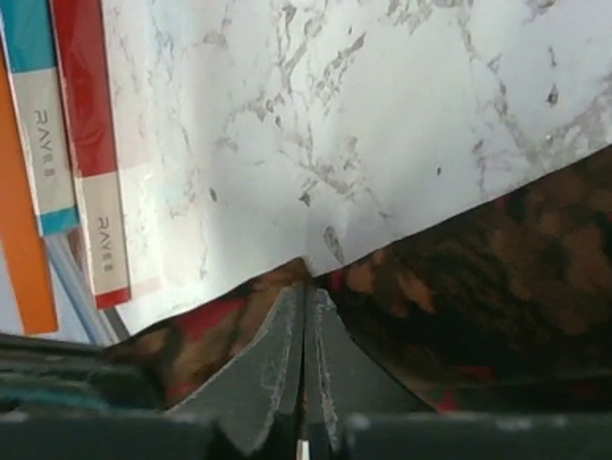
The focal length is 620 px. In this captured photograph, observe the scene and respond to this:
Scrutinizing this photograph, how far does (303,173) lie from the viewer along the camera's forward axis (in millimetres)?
171

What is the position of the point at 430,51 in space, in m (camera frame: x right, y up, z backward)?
(0.024, 0.035, -0.119)

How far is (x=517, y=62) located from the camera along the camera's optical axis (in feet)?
0.339

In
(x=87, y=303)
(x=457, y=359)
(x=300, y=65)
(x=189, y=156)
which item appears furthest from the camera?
(x=87, y=303)

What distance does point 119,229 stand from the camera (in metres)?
0.345

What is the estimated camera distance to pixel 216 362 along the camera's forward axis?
16.7 cm

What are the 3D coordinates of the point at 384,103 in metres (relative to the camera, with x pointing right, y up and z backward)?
(0.017, 0.027, -0.134)

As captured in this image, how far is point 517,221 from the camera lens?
0.101 m

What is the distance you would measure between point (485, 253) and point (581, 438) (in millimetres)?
75

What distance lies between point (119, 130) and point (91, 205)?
0.051 meters

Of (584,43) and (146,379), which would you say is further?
(146,379)

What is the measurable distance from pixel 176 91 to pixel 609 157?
17.2 cm

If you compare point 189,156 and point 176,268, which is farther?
point 176,268

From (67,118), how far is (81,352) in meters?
0.161

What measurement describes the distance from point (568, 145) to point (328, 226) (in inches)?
3.06

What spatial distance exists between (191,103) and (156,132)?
0.044m

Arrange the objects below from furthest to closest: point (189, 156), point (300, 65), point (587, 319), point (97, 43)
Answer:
point (97, 43) > point (189, 156) > point (300, 65) > point (587, 319)

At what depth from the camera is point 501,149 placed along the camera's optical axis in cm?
11.1

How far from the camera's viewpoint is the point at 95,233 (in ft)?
1.118

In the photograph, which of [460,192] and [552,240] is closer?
[552,240]

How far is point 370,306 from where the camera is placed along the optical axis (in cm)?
13.5

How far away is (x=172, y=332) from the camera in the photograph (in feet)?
0.563

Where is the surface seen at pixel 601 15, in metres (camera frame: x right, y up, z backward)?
(0.043, 0.031, -0.089)
